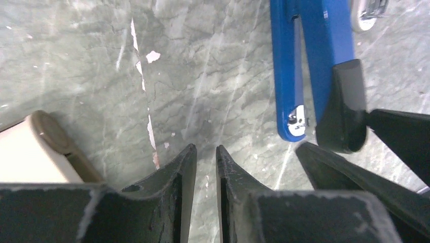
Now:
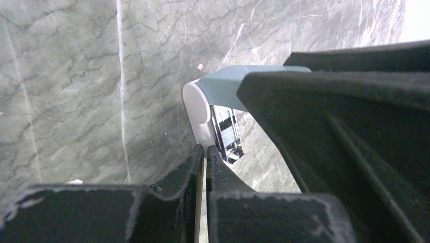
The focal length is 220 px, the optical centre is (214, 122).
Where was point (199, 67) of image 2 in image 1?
[358, 43]
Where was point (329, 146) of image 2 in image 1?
moved
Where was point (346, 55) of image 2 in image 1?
moved
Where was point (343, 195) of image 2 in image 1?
moved
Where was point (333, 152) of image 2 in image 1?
moved
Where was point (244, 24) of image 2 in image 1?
[388, 27]
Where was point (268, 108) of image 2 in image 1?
moved
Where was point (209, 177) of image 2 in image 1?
on the gripper
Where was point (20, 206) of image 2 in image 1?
on the gripper
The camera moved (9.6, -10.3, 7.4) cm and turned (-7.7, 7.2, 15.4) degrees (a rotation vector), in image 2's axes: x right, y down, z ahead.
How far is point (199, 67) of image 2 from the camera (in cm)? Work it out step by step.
Same point in image 1: (358, 43)
Lens distortion: small
Without the rotation = (358, 43) rotated by (7.7, -7.2, -15.4) degrees = (301, -18)
Disparity in x = 301 - 199 = 102 px
Pixels from centre = 301 - 214 = 87 px
Depth = (focal length * move right - pixels from centre * move ahead) / disparity = (220 * 9.6 - 87 * 7.4) / 102 = (2112 - 643.8) / 102 = 1468.2 / 102 = 14.4 cm
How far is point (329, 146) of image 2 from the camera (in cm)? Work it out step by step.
Same point in image 1: it moved, so can't triangulate
Depth ~ 6.5 cm
